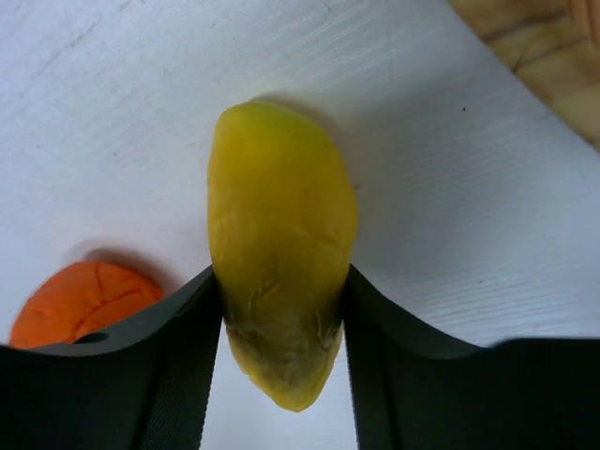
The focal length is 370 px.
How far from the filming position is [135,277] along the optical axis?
6.79 inches

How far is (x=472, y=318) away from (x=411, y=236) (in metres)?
0.06

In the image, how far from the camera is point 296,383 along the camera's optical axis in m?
0.13

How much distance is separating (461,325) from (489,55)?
11.6 cm

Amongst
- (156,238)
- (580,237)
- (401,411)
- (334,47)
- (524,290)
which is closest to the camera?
(401,411)

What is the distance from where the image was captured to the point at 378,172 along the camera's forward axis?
122mm

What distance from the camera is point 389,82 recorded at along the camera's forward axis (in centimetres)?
10.2

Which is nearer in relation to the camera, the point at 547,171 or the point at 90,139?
the point at 547,171

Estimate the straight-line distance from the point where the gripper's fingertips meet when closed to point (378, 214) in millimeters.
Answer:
44

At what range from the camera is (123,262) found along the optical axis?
181 millimetres

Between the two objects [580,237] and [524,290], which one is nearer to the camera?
[580,237]

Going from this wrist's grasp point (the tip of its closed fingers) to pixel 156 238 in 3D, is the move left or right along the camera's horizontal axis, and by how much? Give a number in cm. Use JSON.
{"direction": "left", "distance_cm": 5.9}

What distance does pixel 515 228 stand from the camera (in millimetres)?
126

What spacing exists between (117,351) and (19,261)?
0.594 feet

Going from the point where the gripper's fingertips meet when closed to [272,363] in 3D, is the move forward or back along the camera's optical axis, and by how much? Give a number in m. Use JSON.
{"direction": "back", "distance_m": 0.024}

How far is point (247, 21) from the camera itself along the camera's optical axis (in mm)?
99

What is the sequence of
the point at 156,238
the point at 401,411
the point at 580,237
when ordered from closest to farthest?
the point at 401,411, the point at 580,237, the point at 156,238

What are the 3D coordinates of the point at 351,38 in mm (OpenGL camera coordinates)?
(13, 51, -97)

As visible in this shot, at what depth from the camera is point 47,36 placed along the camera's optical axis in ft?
0.37

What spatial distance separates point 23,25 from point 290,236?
10.4 centimetres

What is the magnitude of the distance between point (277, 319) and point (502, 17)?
0.10m

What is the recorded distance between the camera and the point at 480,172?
4.52 inches

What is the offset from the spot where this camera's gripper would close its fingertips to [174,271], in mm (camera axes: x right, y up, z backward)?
(-55, -3, -29)

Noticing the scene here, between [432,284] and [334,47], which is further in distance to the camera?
[432,284]

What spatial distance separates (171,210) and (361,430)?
0.354 feet

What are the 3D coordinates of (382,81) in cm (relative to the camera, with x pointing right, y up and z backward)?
(2.3, 4.2, -10.3)

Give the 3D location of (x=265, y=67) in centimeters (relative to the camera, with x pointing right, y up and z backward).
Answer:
(-1.0, 4.7, -10.7)
